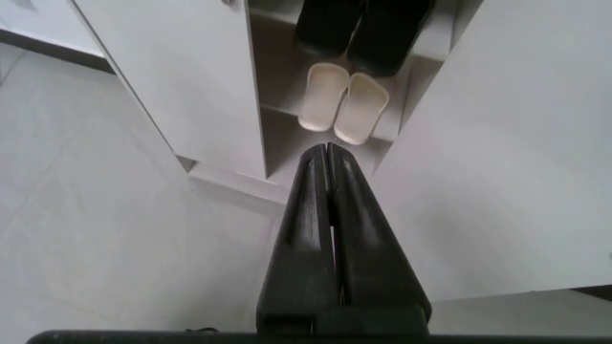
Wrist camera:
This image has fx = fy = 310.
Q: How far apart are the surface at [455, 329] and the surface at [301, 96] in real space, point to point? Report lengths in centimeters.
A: 70.3cm
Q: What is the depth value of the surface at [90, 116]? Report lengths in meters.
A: 1.018m
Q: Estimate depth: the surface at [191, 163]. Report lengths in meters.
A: 0.952m
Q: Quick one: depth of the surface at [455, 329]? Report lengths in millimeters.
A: 801mm
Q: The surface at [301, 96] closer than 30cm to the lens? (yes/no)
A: no
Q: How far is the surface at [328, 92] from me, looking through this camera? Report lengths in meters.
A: 0.645m
